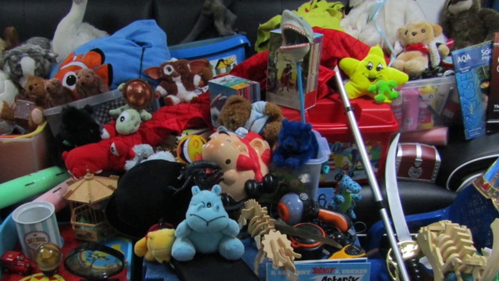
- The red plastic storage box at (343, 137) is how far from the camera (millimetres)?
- Somewhere near 1728 mm.
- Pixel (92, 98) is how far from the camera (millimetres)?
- Somewhere near 1736 mm.
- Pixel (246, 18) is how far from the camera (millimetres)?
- Somewhere near 2177 mm.
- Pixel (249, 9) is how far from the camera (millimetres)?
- Somewhere near 2170 mm.
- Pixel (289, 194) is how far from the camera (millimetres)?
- Somewhere near 1436 mm.
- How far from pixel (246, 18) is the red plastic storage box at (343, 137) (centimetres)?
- That's roughly 72.5 cm.
